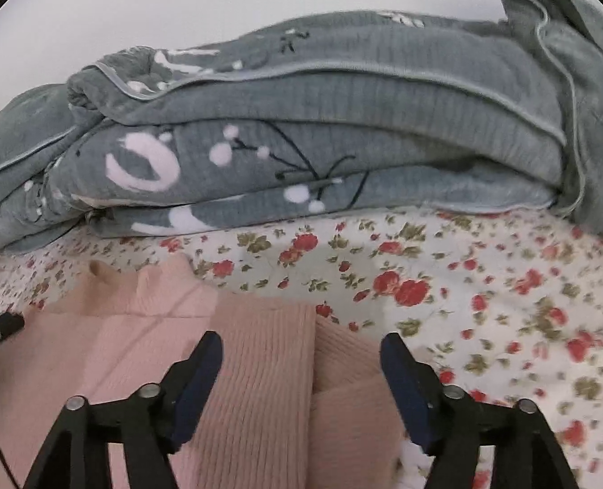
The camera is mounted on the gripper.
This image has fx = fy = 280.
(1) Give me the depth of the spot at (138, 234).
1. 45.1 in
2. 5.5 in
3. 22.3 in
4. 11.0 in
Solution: 4.
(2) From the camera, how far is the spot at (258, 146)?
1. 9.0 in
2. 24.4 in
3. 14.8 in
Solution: 1.
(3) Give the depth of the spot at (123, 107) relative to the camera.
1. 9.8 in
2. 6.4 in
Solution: 1.
